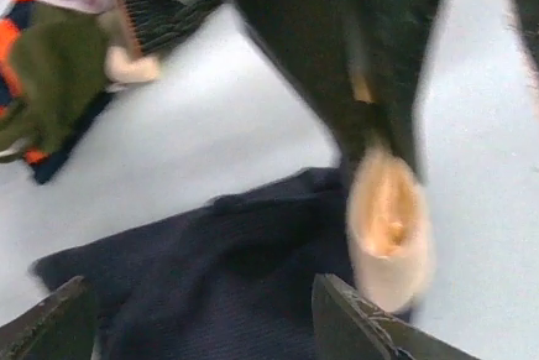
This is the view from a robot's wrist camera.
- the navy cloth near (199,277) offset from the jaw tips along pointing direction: 5.4 cm
